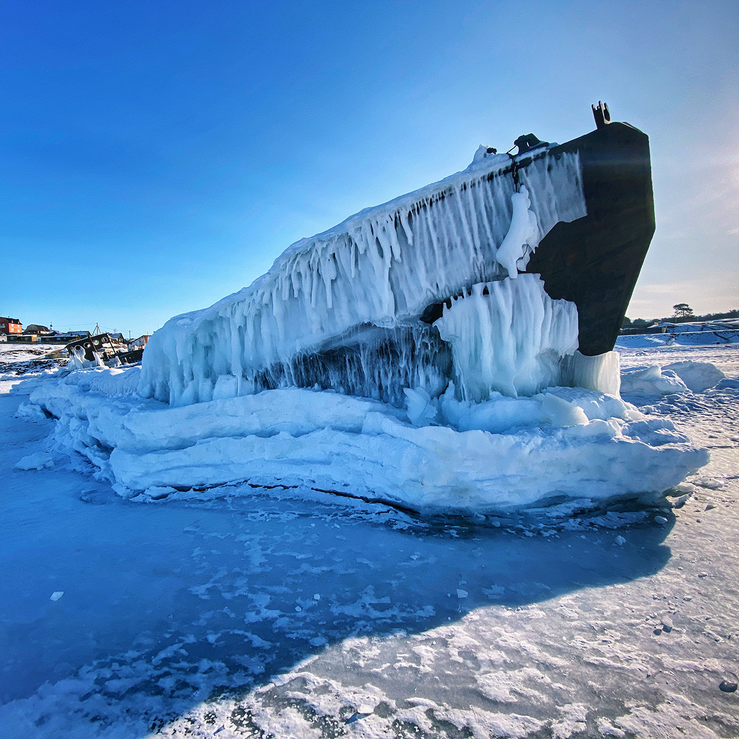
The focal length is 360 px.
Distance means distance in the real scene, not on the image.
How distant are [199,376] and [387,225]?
4754 millimetres

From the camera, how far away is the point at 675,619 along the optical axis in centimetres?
256

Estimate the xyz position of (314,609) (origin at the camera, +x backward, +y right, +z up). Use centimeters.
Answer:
(-285, -44, -190)

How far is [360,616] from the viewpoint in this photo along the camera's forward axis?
2.74 m

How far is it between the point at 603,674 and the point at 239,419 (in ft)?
17.8

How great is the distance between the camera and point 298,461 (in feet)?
17.8

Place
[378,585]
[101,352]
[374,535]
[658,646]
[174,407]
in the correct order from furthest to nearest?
[101,352] → [174,407] → [374,535] → [378,585] → [658,646]

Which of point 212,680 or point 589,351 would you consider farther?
point 589,351

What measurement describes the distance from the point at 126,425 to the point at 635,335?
3182 cm

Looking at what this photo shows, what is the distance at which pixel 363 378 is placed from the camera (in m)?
6.39

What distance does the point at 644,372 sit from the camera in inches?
383

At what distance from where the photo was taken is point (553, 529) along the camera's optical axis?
3.91 metres

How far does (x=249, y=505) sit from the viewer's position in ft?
16.4

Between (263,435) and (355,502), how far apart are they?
6.67 ft

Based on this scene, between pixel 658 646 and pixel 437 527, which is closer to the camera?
pixel 658 646

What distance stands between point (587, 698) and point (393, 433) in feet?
10.1

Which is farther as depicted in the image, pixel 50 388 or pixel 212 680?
pixel 50 388

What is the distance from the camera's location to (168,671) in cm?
228

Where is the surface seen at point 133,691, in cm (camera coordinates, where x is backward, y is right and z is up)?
(-216, -141, -193)

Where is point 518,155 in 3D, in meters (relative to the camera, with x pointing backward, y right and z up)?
(-4.88, 2.02, 2.89)

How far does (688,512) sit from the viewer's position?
4.08 metres

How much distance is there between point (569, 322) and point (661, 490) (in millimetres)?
2365

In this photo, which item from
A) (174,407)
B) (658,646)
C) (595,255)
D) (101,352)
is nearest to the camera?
(658,646)
